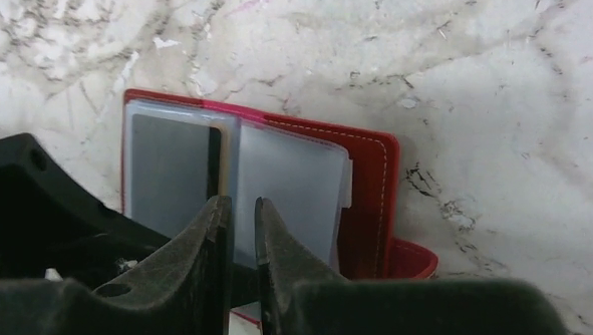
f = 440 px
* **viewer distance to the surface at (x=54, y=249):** 14.9 cm
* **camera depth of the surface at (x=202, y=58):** 20.7 cm
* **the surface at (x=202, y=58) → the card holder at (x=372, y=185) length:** 10.4 cm
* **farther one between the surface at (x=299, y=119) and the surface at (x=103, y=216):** The surface at (x=299, y=119)
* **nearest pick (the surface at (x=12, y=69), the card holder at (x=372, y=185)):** The card holder at (x=372, y=185)
